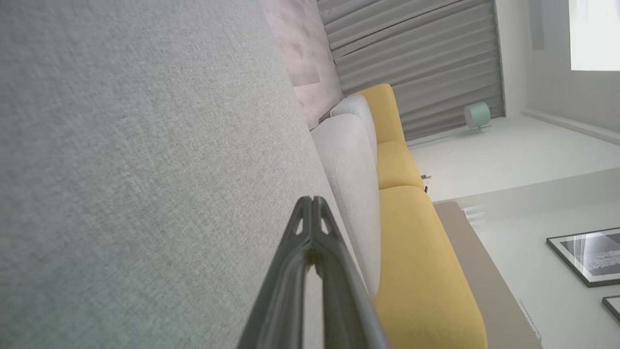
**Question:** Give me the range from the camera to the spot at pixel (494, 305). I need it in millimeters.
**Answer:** 1029

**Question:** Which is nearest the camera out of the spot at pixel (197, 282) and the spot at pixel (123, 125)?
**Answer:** spot at pixel (123, 125)

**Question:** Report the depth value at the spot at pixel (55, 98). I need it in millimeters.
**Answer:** 99

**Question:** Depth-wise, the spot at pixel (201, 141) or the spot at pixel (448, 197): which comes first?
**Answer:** spot at pixel (201, 141)

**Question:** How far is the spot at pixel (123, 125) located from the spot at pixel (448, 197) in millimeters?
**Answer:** 2189

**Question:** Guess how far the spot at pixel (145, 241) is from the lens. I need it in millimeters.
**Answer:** 122

